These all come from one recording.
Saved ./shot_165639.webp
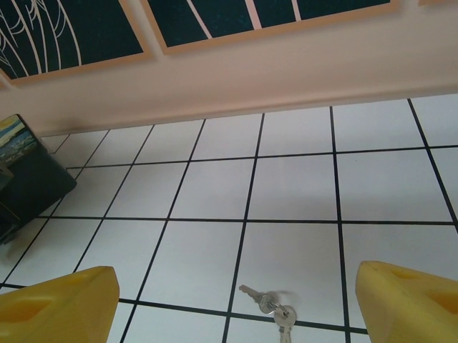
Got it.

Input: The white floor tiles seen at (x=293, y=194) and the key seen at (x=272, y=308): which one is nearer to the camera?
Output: the key
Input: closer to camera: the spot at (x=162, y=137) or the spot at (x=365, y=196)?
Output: the spot at (x=365, y=196)
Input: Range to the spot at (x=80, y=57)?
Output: 48.4 cm
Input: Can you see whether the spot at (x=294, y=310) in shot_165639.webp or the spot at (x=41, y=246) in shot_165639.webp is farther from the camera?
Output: the spot at (x=41, y=246) in shot_165639.webp
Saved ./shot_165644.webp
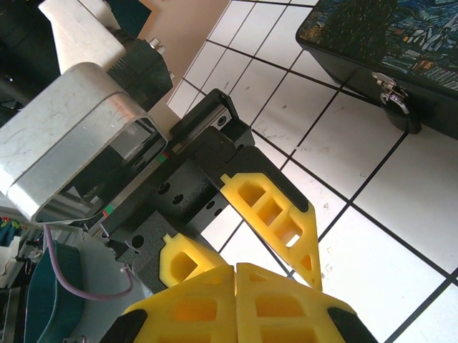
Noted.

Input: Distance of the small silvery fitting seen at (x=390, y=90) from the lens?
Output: 22.7 cm
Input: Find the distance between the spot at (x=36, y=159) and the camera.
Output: 7.0 cm
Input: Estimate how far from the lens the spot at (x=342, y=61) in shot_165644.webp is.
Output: 25.2 cm
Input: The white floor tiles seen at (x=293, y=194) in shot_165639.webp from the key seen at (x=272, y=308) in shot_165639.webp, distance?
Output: 12.9 cm
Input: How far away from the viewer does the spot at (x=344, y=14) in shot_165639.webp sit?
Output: 36.0 cm
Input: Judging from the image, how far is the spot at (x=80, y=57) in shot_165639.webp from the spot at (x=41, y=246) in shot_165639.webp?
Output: 32.0 cm
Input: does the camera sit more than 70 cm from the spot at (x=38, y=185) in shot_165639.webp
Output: no
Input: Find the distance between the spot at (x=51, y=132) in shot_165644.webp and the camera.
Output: 7.0 cm
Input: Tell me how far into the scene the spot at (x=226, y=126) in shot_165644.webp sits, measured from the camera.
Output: 15.8 cm
